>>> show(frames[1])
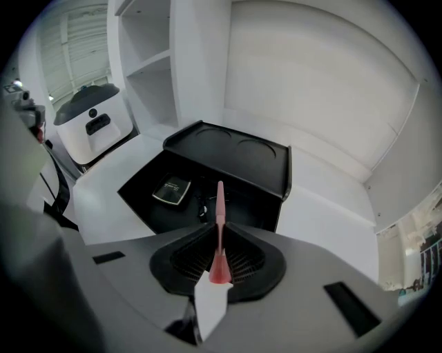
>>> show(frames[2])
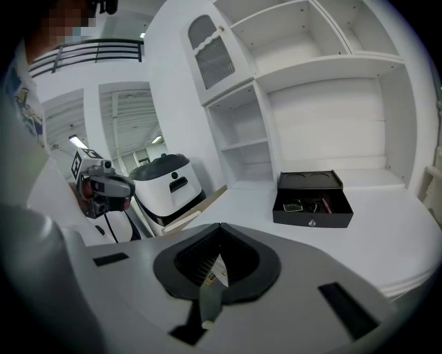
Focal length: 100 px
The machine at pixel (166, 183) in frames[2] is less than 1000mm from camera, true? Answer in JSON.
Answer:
{"answer": true}
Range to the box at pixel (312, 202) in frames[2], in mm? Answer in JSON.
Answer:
{"answer_mm": 306}
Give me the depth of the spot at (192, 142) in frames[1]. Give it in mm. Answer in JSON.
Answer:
{"answer_mm": 212}
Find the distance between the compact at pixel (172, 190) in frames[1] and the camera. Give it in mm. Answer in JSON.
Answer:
{"answer_mm": 181}
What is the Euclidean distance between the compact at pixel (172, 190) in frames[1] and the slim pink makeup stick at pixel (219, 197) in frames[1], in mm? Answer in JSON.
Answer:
{"answer_mm": 100}
